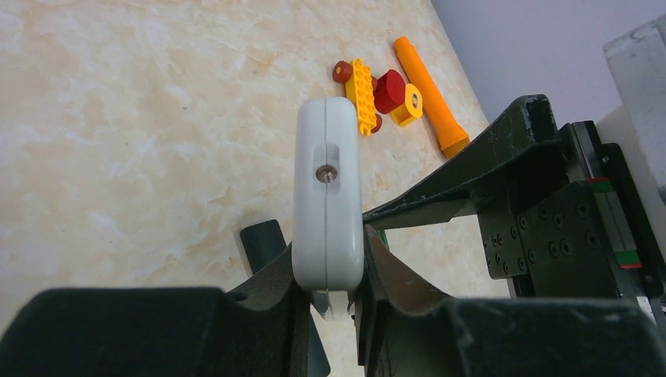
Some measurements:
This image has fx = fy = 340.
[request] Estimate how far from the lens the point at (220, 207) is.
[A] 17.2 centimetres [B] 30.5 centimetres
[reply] B
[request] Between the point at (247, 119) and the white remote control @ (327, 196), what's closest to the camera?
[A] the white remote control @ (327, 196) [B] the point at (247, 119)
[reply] A
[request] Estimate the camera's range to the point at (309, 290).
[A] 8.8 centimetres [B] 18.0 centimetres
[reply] A
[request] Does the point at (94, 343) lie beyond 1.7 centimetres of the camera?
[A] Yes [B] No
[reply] A
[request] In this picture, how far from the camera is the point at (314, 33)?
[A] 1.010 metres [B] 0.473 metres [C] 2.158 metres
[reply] B
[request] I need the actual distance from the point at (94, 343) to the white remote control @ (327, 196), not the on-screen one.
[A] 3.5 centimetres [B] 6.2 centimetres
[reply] B
